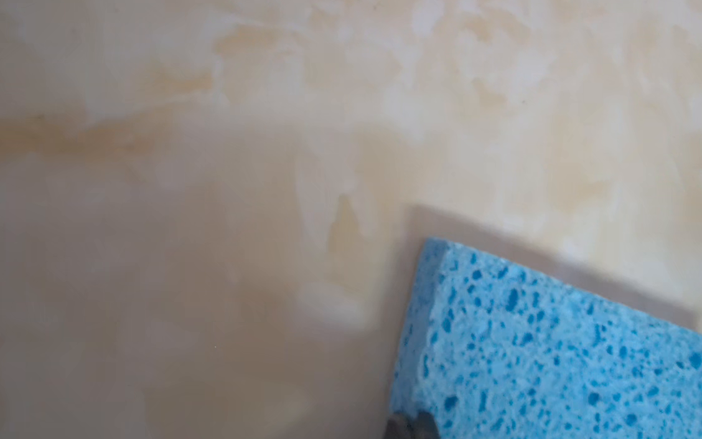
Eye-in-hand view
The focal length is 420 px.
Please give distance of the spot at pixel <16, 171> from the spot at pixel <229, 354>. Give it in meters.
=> About 0.052 m
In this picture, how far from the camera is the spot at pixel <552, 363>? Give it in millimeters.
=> About 105 mm
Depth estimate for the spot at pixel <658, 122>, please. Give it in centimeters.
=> About 13.6 cm
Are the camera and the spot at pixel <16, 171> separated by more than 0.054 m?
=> Yes
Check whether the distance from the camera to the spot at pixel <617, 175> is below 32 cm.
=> Yes
